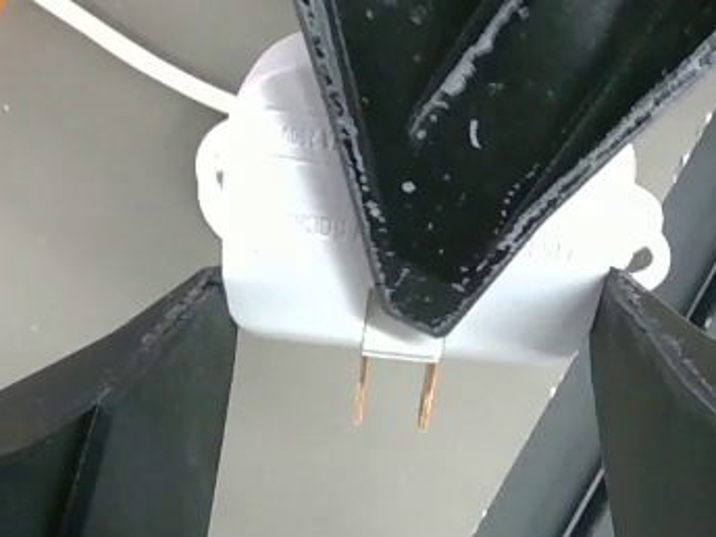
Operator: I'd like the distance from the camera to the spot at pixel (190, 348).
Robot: The estimated depth of the spot at pixel (190, 348) from the camera is 11.8 cm.
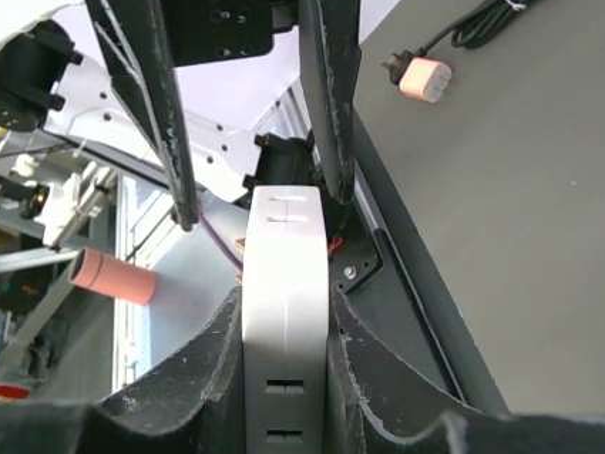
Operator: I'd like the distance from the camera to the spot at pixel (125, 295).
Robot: The estimated depth of the spot at pixel (125, 295) from the camera is 95.5 cm.
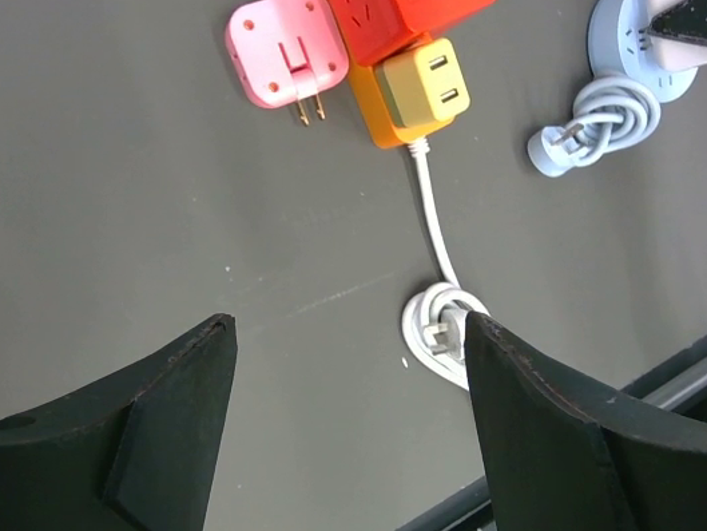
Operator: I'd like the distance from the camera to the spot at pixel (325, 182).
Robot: The estimated depth of the spot at pixel (325, 182) from the camera is 33.3 cm.
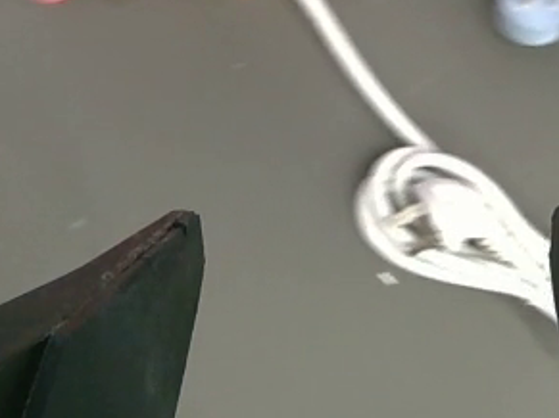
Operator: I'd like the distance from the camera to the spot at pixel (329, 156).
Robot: The estimated depth of the spot at pixel (329, 156) from the camera is 35.5 cm.
